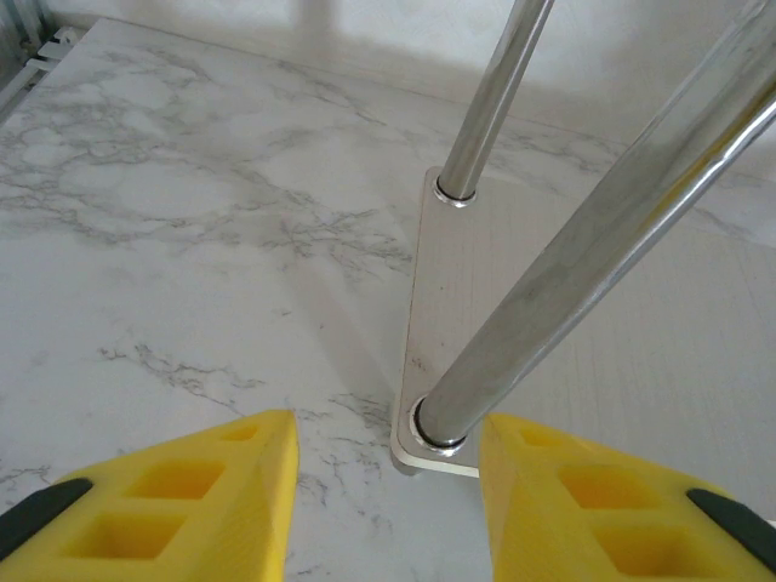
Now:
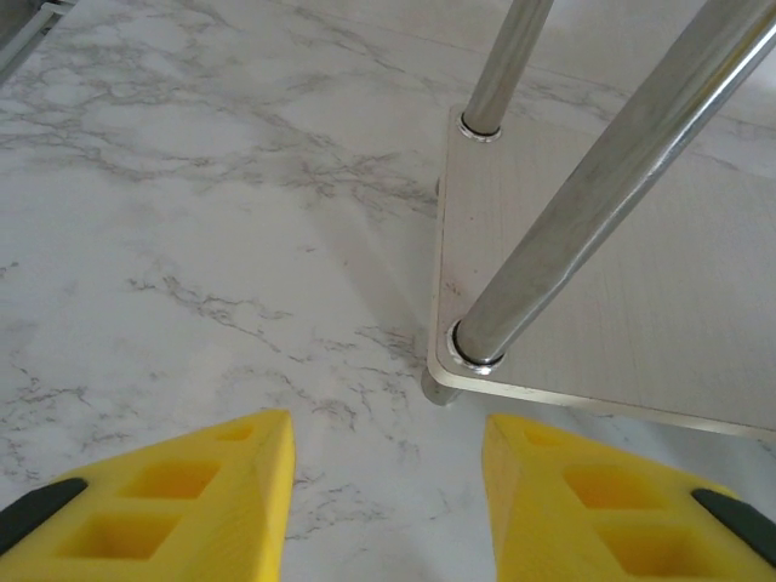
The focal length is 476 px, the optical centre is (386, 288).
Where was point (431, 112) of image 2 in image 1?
[411, 165]
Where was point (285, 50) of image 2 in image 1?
[267, 105]
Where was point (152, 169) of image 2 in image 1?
[128, 231]
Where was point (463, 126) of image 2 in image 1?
[438, 190]
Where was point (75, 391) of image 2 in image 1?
[38, 470]
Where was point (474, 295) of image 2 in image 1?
[444, 371]
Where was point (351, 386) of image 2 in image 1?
[323, 458]
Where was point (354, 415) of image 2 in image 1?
[326, 489]
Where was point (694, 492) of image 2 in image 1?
on the gripper
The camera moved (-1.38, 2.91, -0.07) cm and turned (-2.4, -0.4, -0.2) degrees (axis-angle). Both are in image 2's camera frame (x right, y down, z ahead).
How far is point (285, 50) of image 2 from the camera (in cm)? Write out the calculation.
Match in image 1: (267, 105)
Lens distortion: small
With the camera's turn undone = (267, 105) rotated by (2.4, 0.4, 0.2) degrees = (269, 82)
Disparity in y = 82 − 50 = 32 px
Pixels from centre = 82 − 288 = -206 px
Depth = (focal length × move down − pixels from centre × move ahead) / disparity = (476 × 2.91 − (-206) × (-0.07)) / 32 = (1385.16 − 14.42) / 32 = 1370.74 / 32 = 42.8 cm
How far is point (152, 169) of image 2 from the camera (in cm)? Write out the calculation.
Match in image 1: (128, 231)
Lens distortion: small
With the camera's turn undone = (128, 231) rotated by (2.4, 0.4, 0.2) degrees = (131, 210)
Disparity in y = 210 − 169 = 41 px
Pixels from centre = 210 − 288 = -78 px
Depth = (focal length × move down − pixels from centre × move ahead) / disparity = (476 × 2.91 − (-78) × (-0.07)) / 41 = (1385.16 − 5.46) / 41 = 1379.7 / 41 = 33.7 cm
